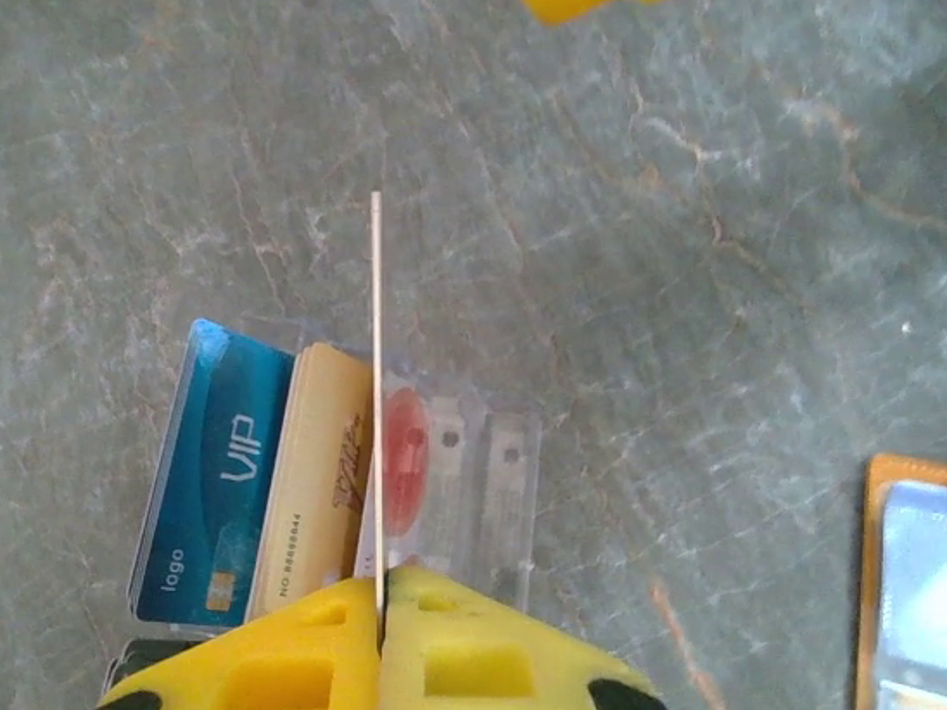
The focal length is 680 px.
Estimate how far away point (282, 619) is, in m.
0.077
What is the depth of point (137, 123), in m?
0.392
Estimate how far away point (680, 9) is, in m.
0.353
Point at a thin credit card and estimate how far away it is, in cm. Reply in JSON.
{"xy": [311, 527], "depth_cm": 21.5}
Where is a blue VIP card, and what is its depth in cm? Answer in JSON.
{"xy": [204, 519], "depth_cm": 20.4}
